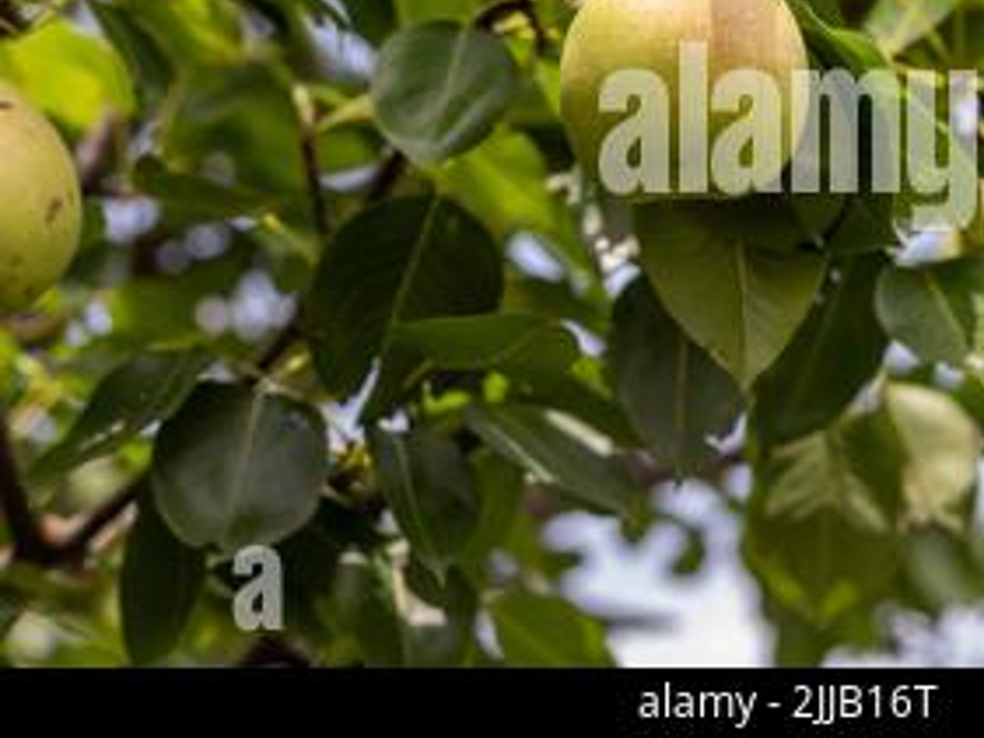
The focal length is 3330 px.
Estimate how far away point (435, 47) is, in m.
0.829
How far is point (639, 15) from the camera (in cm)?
71.0
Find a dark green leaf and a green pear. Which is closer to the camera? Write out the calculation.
Dark green leaf: at (397, 281), depth ≈ 86.4 cm
Green pear: at (684, 75), depth ≈ 70.6 cm
Comparison: 70.6 < 86.4
Answer: green pear
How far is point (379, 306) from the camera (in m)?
0.860
